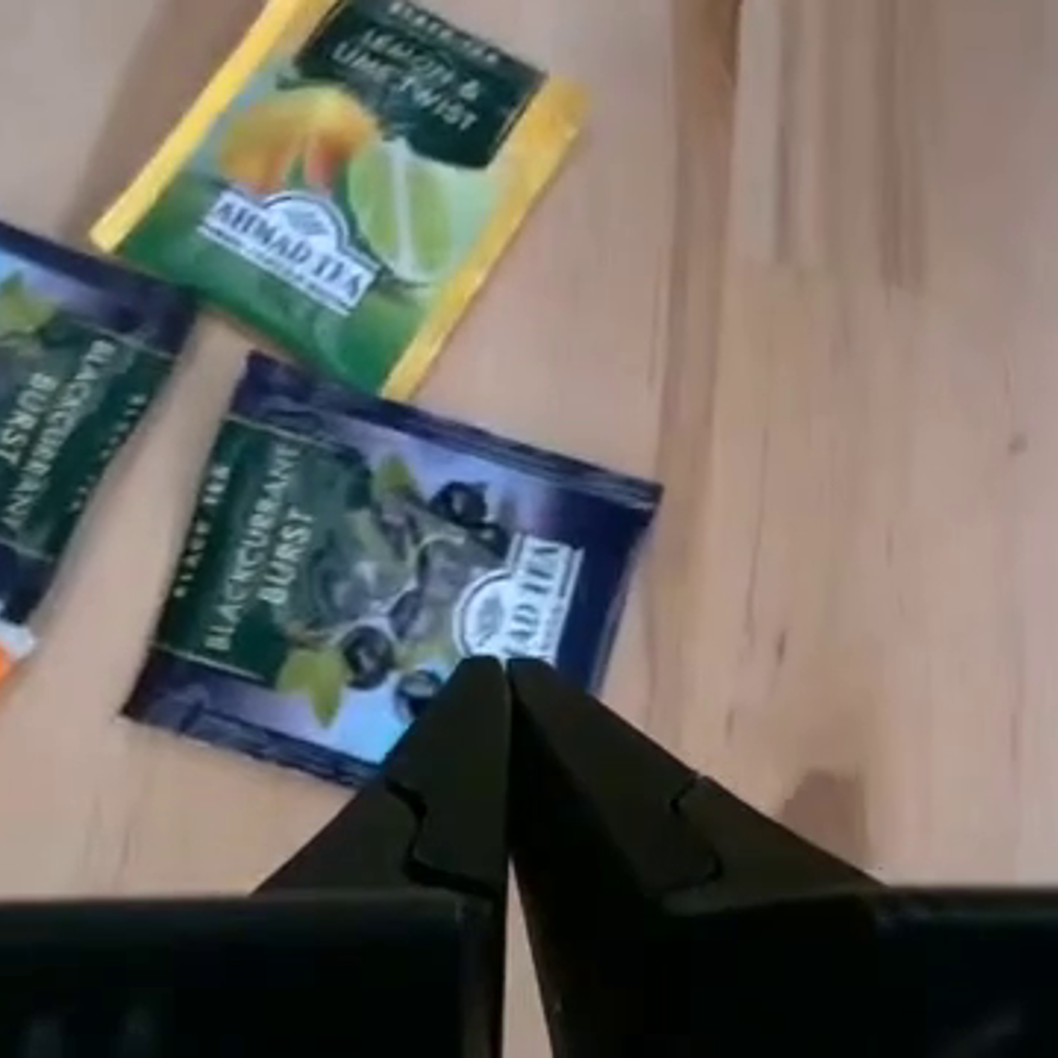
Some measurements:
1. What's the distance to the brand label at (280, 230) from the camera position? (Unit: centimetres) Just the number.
17.5
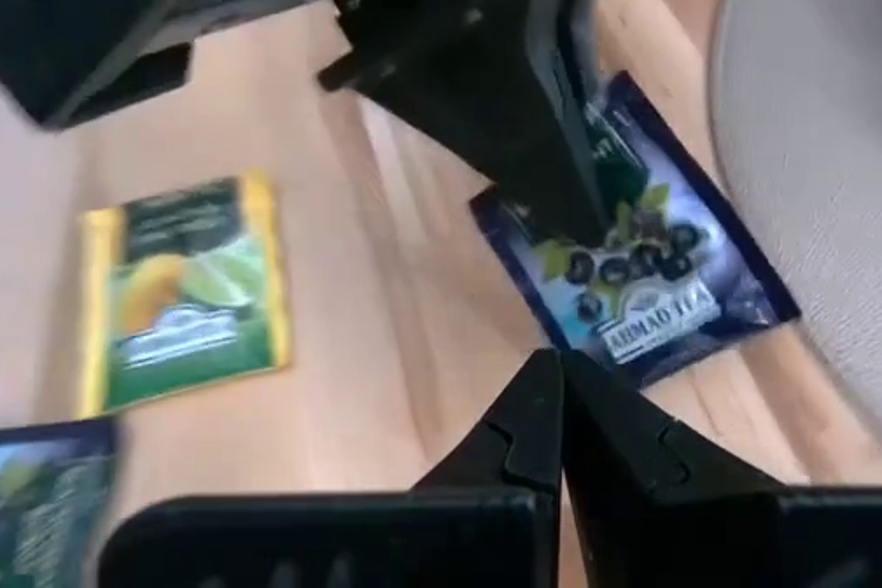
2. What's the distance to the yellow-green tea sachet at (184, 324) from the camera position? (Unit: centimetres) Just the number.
18.5
